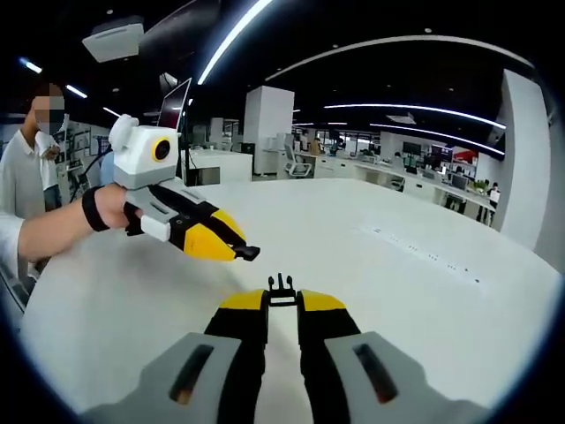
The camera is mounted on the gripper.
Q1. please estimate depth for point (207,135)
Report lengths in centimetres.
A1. 507.4 centimetres

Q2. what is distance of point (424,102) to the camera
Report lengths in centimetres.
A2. 270.7 centimetres

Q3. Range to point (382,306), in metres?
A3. 0.153 metres

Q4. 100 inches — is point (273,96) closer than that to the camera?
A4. no

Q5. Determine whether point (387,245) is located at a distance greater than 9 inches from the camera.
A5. yes

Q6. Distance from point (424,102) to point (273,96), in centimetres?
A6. 382.6 centimetres

